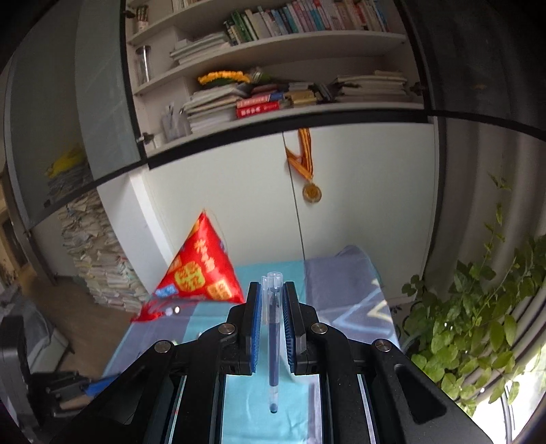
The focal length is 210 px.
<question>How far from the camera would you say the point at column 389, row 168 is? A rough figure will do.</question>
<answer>~58 cm.</answer>
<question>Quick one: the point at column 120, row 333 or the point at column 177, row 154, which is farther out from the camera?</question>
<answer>The point at column 120, row 333.</answer>
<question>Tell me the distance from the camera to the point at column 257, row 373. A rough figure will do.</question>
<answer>~29 cm.</answer>
